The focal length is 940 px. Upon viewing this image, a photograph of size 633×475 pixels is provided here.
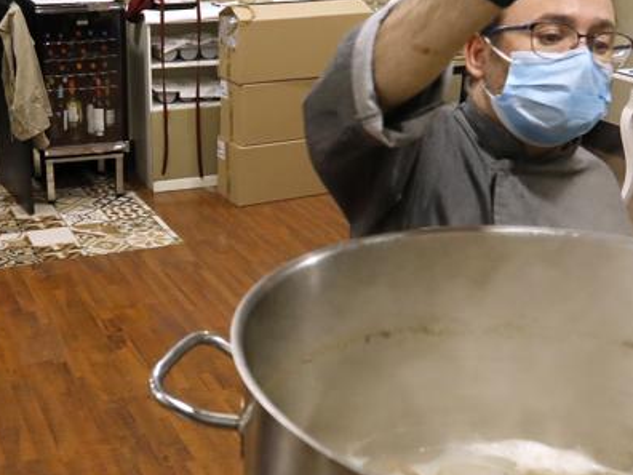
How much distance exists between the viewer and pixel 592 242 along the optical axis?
83 centimetres

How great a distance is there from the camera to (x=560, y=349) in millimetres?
899

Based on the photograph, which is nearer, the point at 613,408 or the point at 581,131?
the point at 613,408

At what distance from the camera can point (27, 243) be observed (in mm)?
4210

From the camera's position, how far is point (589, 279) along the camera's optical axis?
85 centimetres

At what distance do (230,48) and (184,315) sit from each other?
155 cm

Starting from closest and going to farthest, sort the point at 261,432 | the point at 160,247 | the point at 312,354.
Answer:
the point at 261,432, the point at 312,354, the point at 160,247

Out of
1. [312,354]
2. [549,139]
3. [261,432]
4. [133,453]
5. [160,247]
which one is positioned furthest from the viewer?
[160,247]

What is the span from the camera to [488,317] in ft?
2.92

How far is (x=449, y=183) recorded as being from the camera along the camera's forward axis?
4.00 ft

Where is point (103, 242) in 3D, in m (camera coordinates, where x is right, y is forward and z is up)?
(-0.98, 4.26, -0.02)

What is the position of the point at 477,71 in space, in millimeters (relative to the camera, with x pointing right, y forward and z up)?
(213, 1269, 225)

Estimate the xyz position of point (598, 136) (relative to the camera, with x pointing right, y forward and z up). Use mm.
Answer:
(1759, 6009, 643)

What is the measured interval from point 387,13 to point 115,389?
2.36 metres

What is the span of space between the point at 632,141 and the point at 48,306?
2746mm

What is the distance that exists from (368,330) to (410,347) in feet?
0.20

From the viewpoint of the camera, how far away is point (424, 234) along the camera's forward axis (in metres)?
0.82

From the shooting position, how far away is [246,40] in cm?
449

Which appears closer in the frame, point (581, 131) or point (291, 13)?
point (581, 131)

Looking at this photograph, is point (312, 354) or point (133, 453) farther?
point (133, 453)

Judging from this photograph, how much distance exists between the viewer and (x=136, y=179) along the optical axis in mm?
5161

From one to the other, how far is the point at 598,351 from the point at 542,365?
54 mm

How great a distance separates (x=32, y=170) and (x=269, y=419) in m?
4.40
